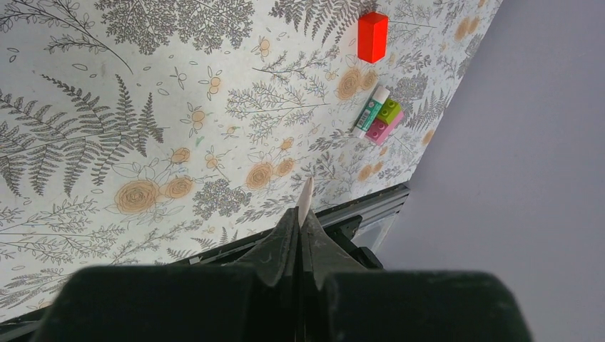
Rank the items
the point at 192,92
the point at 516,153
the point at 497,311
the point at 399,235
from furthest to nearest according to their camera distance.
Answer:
1. the point at 399,235
2. the point at 516,153
3. the point at 192,92
4. the point at 497,311

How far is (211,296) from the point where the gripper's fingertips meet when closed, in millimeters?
118

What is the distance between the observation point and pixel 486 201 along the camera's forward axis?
2.268 ft

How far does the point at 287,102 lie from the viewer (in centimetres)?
35.9

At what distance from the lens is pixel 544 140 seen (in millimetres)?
594

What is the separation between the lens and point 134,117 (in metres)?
0.254

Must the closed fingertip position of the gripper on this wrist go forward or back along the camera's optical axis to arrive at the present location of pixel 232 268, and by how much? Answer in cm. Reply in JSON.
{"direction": "back", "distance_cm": 11.6}

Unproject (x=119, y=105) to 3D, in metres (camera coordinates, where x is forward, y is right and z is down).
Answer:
(0.242, -0.147, -0.055)

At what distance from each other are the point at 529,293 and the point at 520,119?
1.249ft

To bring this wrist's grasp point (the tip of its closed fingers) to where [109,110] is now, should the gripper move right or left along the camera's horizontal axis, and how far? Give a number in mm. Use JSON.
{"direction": "left", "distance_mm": 150}

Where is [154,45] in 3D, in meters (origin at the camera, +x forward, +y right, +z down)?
(0.235, -0.115, -0.100)

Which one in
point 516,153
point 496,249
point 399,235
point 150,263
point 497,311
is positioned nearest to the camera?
point 497,311

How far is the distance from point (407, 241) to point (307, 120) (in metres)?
0.603

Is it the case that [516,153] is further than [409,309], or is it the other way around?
[516,153]

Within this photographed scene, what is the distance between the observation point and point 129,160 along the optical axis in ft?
0.891

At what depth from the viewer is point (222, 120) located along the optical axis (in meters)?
0.314

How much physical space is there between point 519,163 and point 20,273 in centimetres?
79.1

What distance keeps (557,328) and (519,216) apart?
0.247m

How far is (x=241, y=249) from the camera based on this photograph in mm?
459

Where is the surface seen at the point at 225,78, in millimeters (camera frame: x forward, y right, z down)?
(290, -74, -91)

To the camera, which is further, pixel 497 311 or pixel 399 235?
pixel 399 235

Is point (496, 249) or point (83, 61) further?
point (496, 249)

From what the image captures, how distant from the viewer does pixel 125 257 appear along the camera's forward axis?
326 mm

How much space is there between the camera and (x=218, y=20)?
0.839ft

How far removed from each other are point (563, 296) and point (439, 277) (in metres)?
0.818

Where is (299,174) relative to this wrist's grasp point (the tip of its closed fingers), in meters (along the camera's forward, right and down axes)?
(0.303, -0.005, -0.018)

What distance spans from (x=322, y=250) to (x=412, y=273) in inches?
2.27
